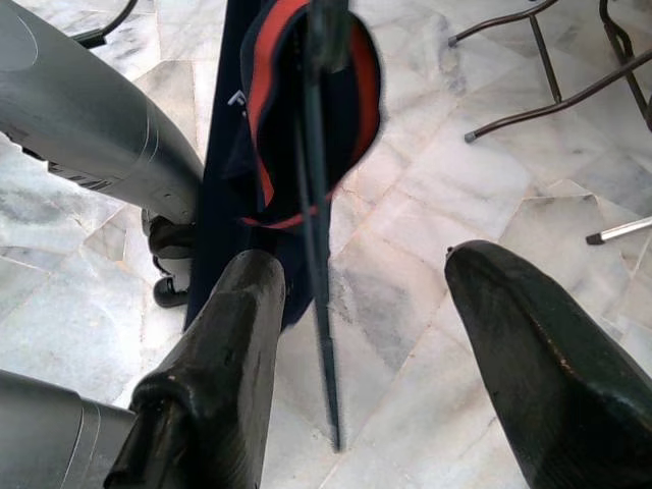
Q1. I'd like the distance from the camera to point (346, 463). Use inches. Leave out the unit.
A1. 28.9

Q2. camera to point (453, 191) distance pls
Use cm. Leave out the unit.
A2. 103.7

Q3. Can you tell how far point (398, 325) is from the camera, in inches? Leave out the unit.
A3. 33.9

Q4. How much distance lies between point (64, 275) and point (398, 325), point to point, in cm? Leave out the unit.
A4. 70.8

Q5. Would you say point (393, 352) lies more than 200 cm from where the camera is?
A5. no

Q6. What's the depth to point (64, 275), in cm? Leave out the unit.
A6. 85.6

